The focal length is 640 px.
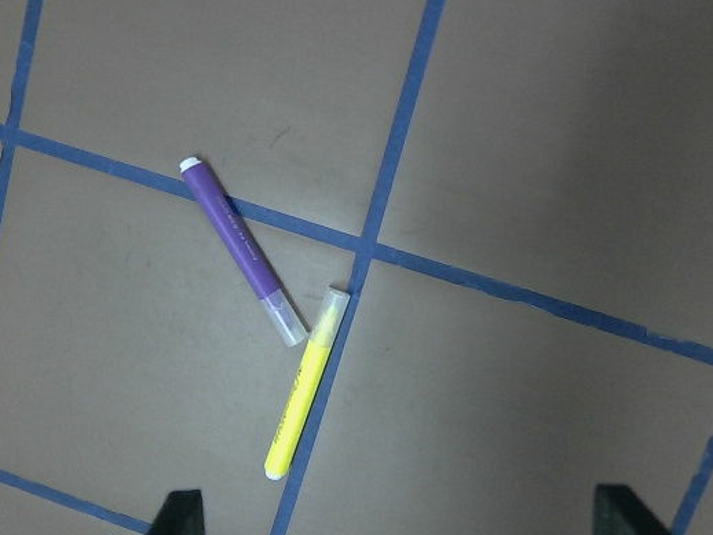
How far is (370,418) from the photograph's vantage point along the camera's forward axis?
0.42 meters

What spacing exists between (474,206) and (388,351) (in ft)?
0.35

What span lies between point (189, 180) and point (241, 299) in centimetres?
8.2

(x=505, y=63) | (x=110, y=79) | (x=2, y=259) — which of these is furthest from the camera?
(x=2, y=259)

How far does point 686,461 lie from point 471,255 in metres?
0.19

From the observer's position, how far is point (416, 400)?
41.2 cm

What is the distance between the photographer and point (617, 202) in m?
0.38

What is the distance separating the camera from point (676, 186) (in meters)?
0.37

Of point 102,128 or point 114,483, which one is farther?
point 114,483

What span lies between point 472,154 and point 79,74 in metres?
0.25

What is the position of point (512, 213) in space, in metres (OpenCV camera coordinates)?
(0.094, -0.032, 0.386)

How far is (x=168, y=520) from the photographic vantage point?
12.9 centimetres

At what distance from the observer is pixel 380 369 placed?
410 millimetres

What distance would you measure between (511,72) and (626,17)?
69mm

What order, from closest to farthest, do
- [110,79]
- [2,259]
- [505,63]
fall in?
[505,63] < [110,79] < [2,259]

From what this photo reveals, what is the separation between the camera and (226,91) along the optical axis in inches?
15.44

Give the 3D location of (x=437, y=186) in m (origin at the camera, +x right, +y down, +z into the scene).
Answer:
(0.049, -0.049, 0.388)

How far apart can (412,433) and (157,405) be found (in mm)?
173

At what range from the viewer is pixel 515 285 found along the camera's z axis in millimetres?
393

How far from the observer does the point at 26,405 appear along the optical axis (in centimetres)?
44.1

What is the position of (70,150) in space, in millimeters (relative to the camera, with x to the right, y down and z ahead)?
(-184, -75, 408)

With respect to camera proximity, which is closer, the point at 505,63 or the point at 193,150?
the point at 505,63

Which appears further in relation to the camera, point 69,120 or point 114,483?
point 114,483
